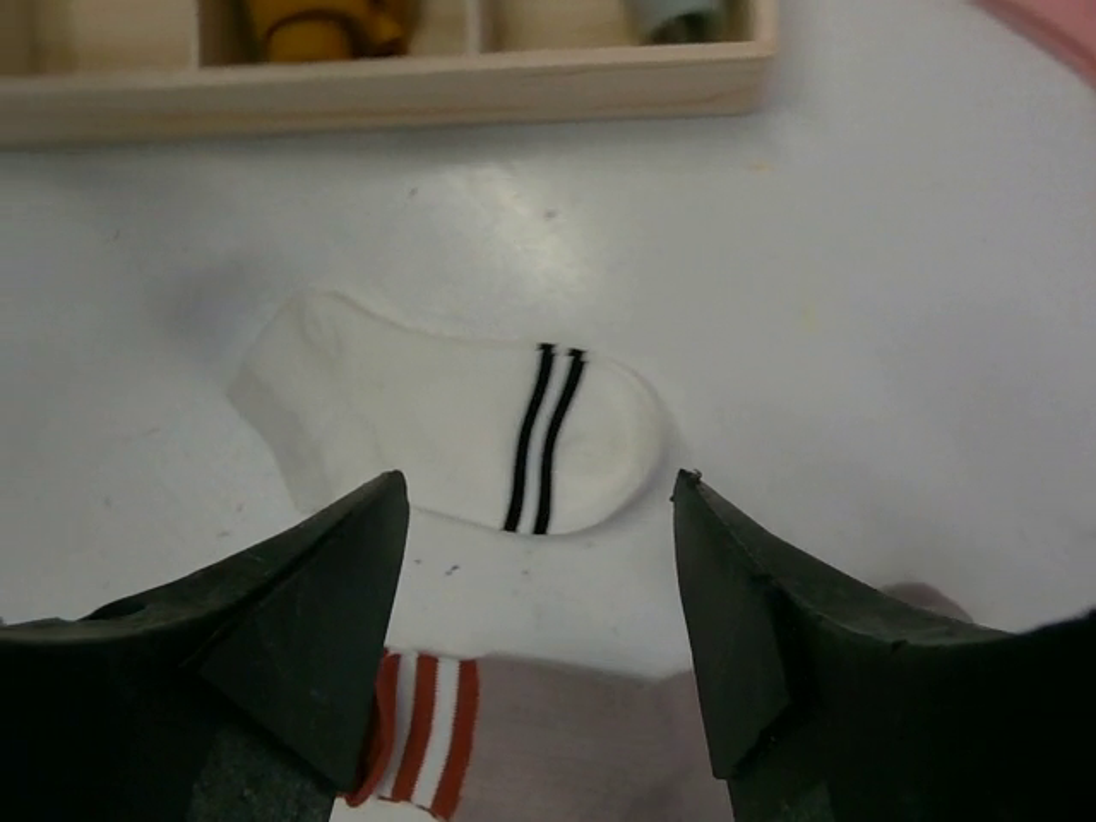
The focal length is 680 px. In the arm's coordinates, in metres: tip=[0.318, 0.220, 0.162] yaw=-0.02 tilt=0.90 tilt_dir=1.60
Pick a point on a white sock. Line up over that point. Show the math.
White sock: at (519, 437)
Where the gripper would land: (576, 458)
Gap right in the picture ≈ -0.025 m
Gap up in the picture ≈ 0.009 m
Picture right, in the arm's axes = (cos(yaw), sin(yaw)) = (cos(-0.02), sin(-0.02)) = (1.000, -0.020)
Picture up, in the arm's axes = (-sin(yaw), cos(yaw)) = (0.020, 1.000)
Move = gap right * picture right + gap up * picture up = -0.025 * (1.000, -0.020) + 0.009 * (0.020, 1.000) = (-0.025, 0.009) m
Target = tip + move = (0.318, 0.220) + (-0.025, 0.009) = (0.293, 0.229) m
Length of the move = sqrt((-0.025)^2 + 0.009^2) = 0.027 m
Lined up before moving (within 0.02 m)? 0.027 >= 0.02, so no
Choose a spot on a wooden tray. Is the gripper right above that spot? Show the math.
Wooden tray: at (492, 72)
Where the gripper would land: (576, 458)
Gap right in the picture ≈ -0.029 m
Gap up in the picture ≈ 0.148 m
Picture right, in the arm's axes = (cos(yaw), sin(yaw)) = (cos(-0.02), sin(-0.02)) = (1.000, -0.020)
Picture up, in the arm's axes = (-sin(yaw), cos(yaw)) = (0.020, 1.000)
Move = gap right * picture right + gap up * picture up = -0.029 * (1.000, -0.020) + 0.148 * (0.020, 1.000) = (-0.026, 0.149) m
Target = tip + move = (0.318, 0.220) + (-0.026, 0.149) = (0.292, 0.369) m
Length of the move = sqrt((-0.026)^2 + 0.149^2) = 0.151 m
Lined up (within 0.02 m)? 0.151 >= 0.02, so no
